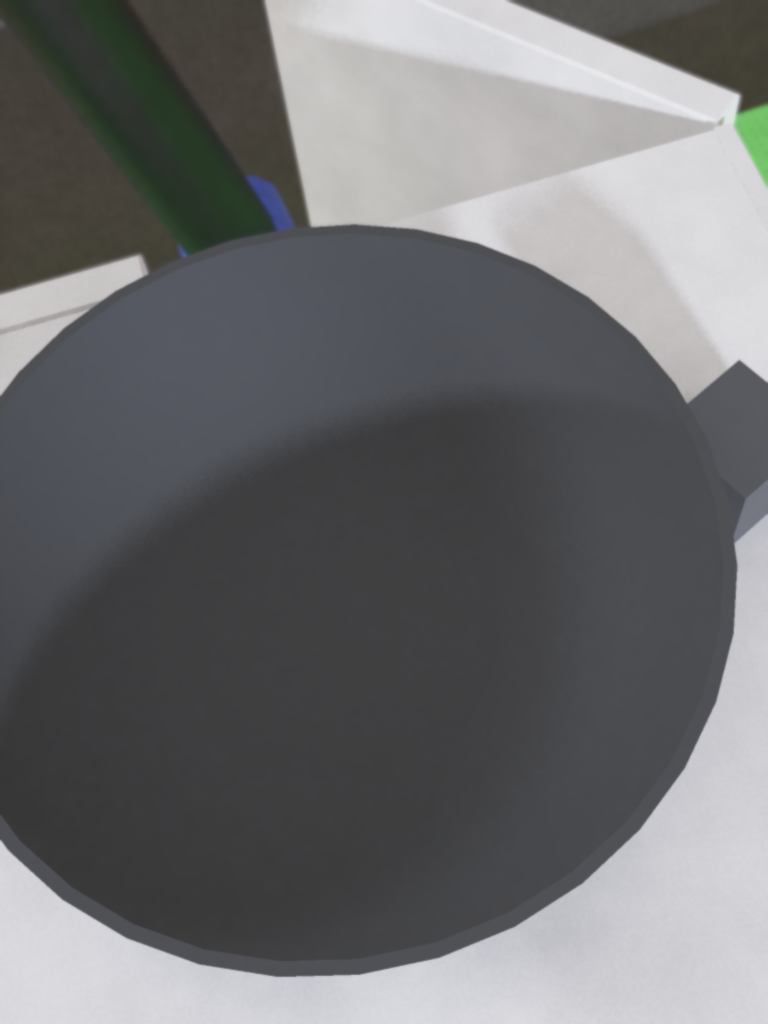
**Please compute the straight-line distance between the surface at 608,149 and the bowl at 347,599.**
roughly 7.6 in

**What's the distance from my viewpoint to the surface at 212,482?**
I'd say 14.5 in.

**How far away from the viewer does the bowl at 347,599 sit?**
I'd estimate 14.0 in.

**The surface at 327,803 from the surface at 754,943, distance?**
~4.0 in

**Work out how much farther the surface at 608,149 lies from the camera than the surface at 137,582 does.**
The surface at 608,149 is farther by 4.0 in.

